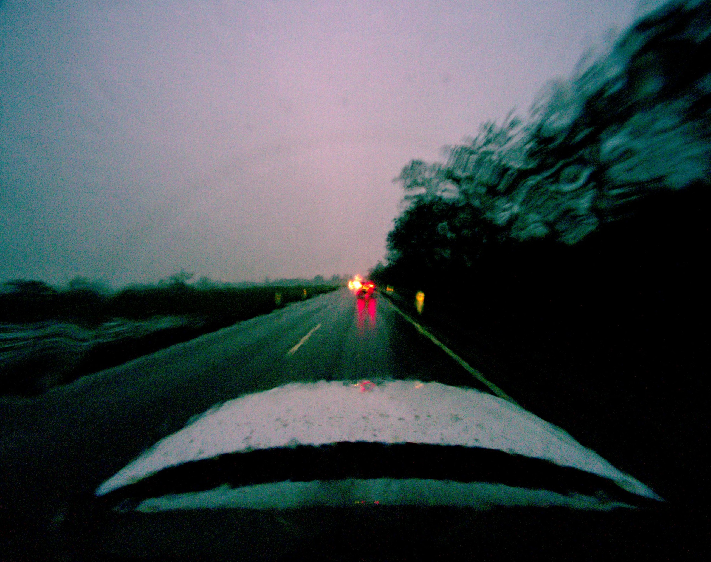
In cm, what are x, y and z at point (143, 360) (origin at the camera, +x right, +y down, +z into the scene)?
(-494, 182, 605)

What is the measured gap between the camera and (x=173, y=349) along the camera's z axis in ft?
23.0

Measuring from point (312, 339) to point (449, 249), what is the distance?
68.9 ft

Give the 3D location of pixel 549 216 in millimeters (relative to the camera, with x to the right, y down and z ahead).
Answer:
(9982, -3303, 14053)

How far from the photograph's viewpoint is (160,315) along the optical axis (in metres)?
20.8

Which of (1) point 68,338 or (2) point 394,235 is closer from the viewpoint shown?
(1) point 68,338

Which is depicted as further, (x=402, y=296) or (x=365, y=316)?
(x=365, y=316)

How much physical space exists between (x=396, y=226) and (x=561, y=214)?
21395 mm

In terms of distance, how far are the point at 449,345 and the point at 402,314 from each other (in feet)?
19.1

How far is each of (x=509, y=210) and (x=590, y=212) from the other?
21.0ft

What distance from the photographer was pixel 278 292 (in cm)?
1888

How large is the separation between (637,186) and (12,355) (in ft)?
74.9

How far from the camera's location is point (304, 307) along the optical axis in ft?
89.1

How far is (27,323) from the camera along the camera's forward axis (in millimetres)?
20092

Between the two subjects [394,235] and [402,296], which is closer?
[402,296]

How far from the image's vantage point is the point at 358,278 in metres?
25.6

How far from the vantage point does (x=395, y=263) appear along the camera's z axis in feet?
113

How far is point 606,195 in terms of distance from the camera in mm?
7393

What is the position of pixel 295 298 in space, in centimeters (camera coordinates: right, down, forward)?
(-660, 190, 2682)

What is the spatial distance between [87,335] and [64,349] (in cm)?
319

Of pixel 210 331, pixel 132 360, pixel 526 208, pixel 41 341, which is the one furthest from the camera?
pixel 41 341

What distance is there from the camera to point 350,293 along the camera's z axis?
25.6 meters

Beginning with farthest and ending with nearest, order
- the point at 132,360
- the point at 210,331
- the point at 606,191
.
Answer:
the point at 210,331
the point at 606,191
the point at 132,360
